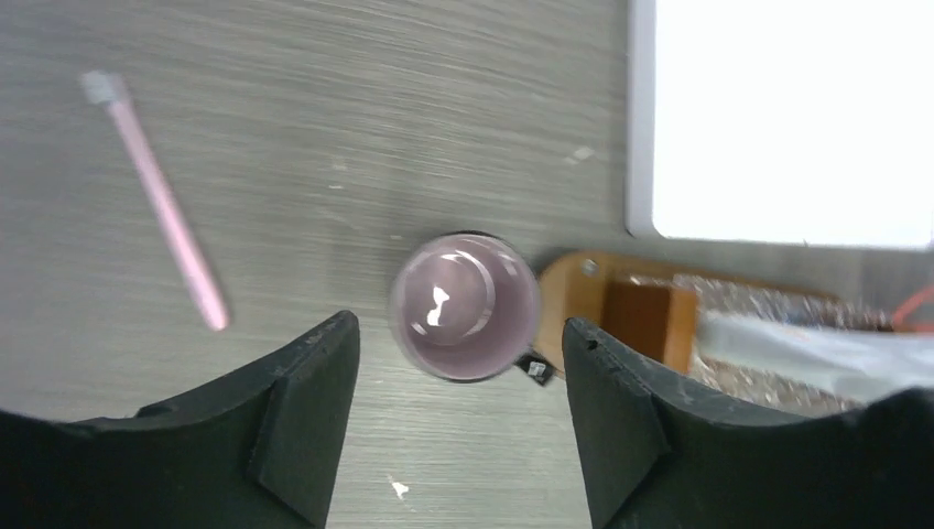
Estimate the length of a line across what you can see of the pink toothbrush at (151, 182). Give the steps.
Actual size ≈ 19.1 cm
Edges: (96, 70), (225, 329)
Apparent size = sqrt((225 - 96)^2 + (329 - 70)^2) = 289 px
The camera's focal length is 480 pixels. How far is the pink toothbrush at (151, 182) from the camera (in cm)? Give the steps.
Distance from the camera = focal length * actual size / apparent size = 480 * 19.1 / 289 = 31.7 cm
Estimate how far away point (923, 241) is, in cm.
40.1
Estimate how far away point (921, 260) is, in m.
0.453
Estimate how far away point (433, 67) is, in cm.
35.7
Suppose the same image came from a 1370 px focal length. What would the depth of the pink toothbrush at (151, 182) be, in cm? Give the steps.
Distance from the camera = focal length * actual size / apparent size = 1370 * 19.1 / 289 = 90.5 cm
